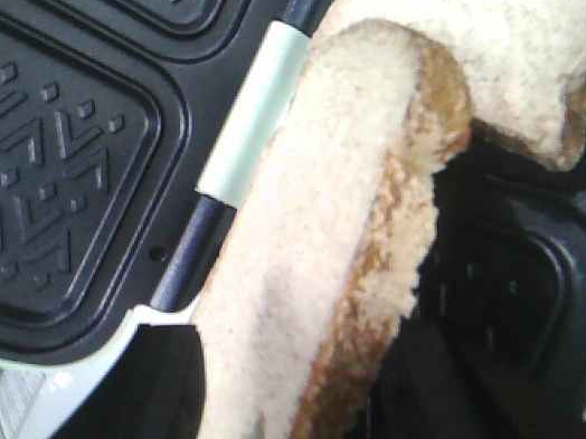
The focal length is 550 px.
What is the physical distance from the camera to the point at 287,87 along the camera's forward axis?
0.752 ft

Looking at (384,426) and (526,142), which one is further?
(384,426)

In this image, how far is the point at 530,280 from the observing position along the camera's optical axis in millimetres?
140

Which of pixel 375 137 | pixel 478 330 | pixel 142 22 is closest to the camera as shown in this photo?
pixel 375 137

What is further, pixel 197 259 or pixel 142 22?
pixel 197 259

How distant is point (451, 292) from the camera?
0.509ft

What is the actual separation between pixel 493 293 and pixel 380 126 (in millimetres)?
63

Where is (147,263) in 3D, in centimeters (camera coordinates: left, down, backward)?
(5.9, 1.8, -22.1)

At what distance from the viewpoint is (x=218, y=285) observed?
18.6 centimetres

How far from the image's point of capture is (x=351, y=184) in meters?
0.116

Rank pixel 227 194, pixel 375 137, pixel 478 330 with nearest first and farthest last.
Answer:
1. pixel 375 137
2. pixel 478 330
3. pixel 227 194

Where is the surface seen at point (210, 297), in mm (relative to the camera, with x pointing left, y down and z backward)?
(28, 27, -190)

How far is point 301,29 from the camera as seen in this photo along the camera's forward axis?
0.227m

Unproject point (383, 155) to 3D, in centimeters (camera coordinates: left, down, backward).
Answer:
(-1.8, -1.3, -10.9)

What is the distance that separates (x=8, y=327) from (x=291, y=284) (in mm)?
130

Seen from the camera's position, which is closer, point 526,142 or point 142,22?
point 526,142

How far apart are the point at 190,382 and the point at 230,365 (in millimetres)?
46

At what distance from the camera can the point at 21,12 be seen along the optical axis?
0.614 feet

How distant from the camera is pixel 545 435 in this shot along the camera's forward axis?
0.080m

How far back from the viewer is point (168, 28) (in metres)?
0.209

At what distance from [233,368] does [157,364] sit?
0.045m

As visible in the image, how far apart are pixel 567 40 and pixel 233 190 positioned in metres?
0.135

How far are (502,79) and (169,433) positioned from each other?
0.113m
